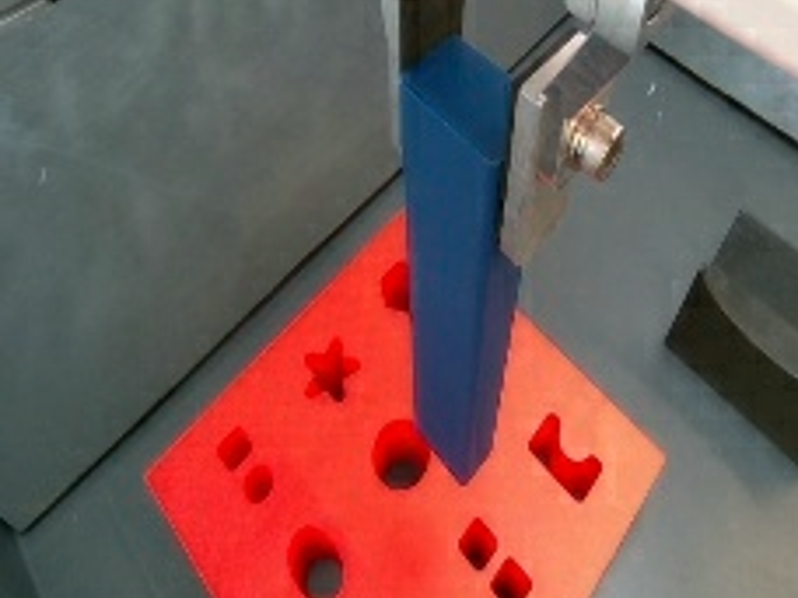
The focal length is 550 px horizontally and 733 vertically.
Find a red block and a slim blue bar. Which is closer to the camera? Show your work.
Red block: pixel (327, 536), depth ≈ 32.1 cm
Slim blue bar: pixel (456, 103), depth ≈ 13.2 cm
Compare the depths: 13.2 < 32.1
Closer to the camera: slim blue bar
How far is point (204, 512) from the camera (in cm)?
32.3
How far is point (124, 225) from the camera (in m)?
0.383
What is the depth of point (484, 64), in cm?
13.8
